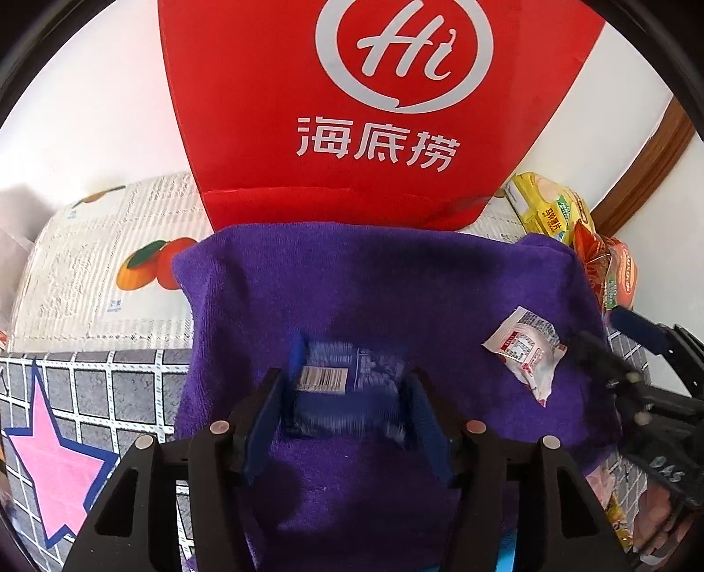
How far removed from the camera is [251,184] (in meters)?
0.151

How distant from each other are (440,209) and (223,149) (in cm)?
15.5

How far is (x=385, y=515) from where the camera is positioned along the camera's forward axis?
4.89 inches

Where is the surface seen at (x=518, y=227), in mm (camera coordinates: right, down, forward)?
(206, -95, 269)

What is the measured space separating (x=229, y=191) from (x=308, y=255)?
0.068 m

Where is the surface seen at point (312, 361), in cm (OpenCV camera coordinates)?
(-1.4, 2.3, 11.0)

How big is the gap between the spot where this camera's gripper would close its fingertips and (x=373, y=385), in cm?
2.7

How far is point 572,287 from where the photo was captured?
201mm

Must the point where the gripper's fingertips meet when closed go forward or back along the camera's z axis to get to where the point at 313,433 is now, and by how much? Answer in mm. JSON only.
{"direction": "back", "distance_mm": 27}

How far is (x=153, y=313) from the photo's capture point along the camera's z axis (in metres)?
0.157

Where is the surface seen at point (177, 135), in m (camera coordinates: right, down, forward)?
(-0.163, -0.164, 0.183)

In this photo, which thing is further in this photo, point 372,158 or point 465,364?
point 465,364

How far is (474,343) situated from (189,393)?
185mm

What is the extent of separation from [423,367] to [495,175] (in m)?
0.146

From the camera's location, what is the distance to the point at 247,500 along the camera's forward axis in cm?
11.8

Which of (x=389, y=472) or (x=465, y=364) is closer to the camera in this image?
(x=389, y=472)

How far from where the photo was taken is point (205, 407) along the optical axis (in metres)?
0.110

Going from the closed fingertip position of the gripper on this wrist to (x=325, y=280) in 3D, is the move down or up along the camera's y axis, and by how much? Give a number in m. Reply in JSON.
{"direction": "up", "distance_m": 0.051}

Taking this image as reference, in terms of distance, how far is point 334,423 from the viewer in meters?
0.102

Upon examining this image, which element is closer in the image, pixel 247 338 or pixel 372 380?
pixel 372 380

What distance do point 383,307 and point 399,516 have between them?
5.40 inches

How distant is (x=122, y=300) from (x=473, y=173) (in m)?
0.274

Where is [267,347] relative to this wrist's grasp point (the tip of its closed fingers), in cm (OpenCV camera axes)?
(-4.7, -1.0, 2.5)

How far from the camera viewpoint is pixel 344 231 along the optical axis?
0.166 meters

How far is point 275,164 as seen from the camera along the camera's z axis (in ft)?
0.460

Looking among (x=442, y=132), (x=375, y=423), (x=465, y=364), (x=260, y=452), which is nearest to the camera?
(x=260, y=452)

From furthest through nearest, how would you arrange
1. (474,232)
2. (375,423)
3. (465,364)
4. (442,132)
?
(474,232) > (465,364) > (442,132) > (375,423)
